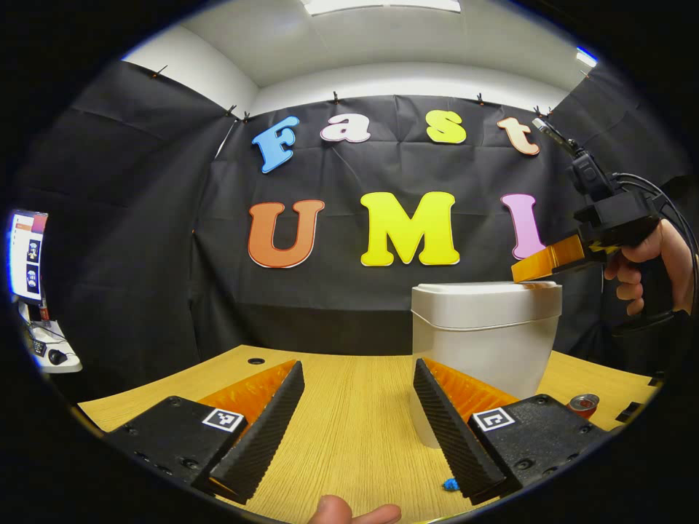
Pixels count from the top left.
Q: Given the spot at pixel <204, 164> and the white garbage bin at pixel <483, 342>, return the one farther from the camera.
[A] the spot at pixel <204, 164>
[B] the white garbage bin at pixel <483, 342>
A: A
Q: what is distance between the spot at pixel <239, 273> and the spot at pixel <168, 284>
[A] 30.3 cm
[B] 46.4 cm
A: A
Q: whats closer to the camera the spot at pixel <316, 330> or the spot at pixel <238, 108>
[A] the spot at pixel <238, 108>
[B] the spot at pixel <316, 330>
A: B
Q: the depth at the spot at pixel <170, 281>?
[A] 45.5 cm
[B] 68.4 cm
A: B
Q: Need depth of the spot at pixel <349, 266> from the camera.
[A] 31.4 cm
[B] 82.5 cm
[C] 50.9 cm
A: B
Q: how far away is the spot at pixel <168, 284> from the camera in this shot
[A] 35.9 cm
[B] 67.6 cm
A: B
